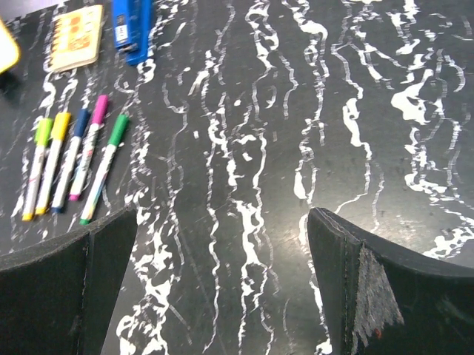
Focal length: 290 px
Q1. Side offset from my fingertips to the magenta cap located at (101, 106)?
a. 167 millimetres right
b. 167 millimetres left
A1. b

Q2. How far does the hand have to reach forward to get level with the yellow-capped pen located at (61, 121)?
a. 235 millimetres
b. 441 millimetres
A2. a

Q3. does the white pen located at (41, 136) fall within 220 millimetres of gripper tips
a. No
b. Yes
A3. a

Q4. how far left or right do the fingers have to go to be in line with the green-capped pen located at (122, 120)
a. 132 millimetres right
b. 132 millimetres left
A4. b

Q5. Is the yellow-capped pen located at (61, 121) positioned to the left or right of the gripper in this frame?
a. left
b. right
A5. a

Q6. Along the gripper's pointing direction, how far is the fingertip plane from the green-capped pen located at (122, 120)?
a. 209 millimetres
b. 388 millimetres
c. 1330 millimetres
d. 718 millimetres
A6. a

